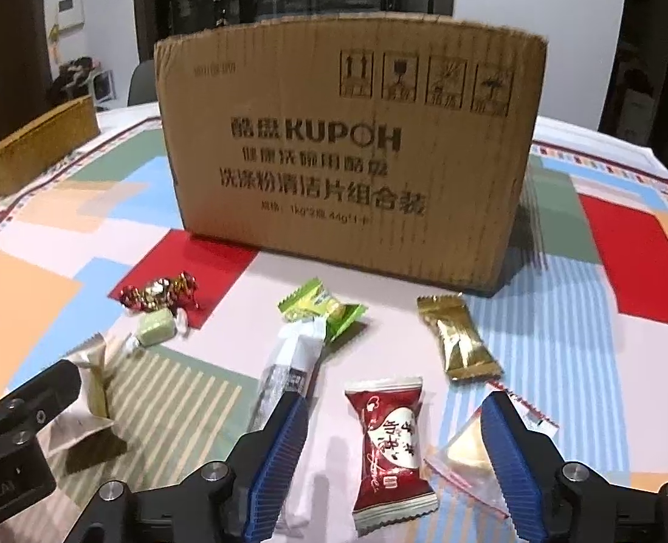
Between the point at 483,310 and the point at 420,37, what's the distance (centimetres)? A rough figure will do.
15 cm

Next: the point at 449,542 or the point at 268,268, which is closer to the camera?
the point at 449,542

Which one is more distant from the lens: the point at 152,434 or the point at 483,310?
the point at 483,310

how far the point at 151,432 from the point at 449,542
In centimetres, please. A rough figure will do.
15 cm

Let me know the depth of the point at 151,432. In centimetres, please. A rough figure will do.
16 cm

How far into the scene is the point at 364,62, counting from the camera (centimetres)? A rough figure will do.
16 cm

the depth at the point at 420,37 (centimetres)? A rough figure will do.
14 cm

